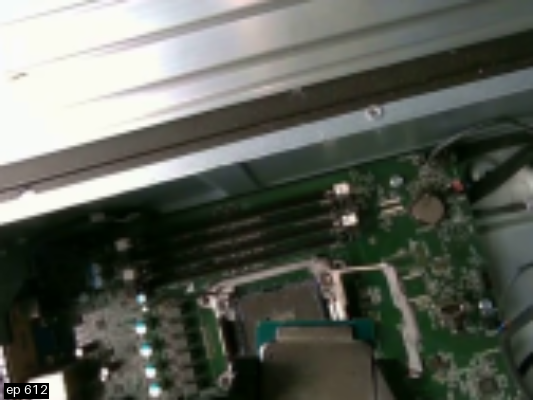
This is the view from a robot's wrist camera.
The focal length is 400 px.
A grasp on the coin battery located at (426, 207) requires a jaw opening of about 0.022 metres.
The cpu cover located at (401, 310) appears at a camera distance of 0.266 metres.
